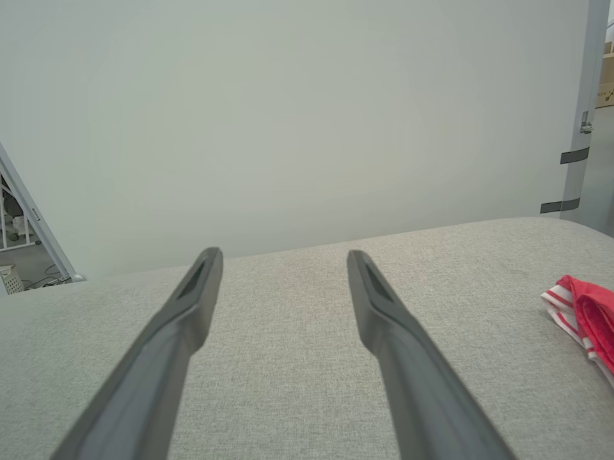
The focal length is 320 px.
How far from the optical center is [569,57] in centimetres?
50.8

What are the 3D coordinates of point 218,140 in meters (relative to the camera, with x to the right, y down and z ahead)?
(-0.178, -0.181, 0.615)

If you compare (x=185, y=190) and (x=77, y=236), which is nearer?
(x=185, y=190)

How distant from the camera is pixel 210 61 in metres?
0.548

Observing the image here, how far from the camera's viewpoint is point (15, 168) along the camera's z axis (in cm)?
68.9

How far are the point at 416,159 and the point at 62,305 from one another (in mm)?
649

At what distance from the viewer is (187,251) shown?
75.3 cm

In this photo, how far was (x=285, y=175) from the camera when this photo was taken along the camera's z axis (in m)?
0.639

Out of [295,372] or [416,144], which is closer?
[295,372]

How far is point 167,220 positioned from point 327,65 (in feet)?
1.578

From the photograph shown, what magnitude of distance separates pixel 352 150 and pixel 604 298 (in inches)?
17.11

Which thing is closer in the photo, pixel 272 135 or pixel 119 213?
pixel 272 135

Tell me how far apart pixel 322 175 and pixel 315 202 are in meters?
0.060

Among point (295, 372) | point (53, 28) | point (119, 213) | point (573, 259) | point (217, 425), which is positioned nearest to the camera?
point (217, 425)

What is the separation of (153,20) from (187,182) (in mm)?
306

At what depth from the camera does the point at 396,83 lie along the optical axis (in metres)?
0.545

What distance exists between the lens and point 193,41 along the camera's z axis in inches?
21.05

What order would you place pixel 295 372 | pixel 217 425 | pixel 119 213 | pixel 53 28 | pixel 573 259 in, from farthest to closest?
pixel 119 213 > pixel 53 28 > pixel 573 259 > pixel 295 372 > pixel 217 425

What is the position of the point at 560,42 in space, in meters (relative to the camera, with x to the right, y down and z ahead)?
(0.389, -0.288, 0.499)

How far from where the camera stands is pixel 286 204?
2.191 feet

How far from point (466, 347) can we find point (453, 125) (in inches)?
16.83

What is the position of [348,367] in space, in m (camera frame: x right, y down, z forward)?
(0.035, 0.115, 0.267)

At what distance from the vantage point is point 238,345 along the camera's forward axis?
1.002 ft
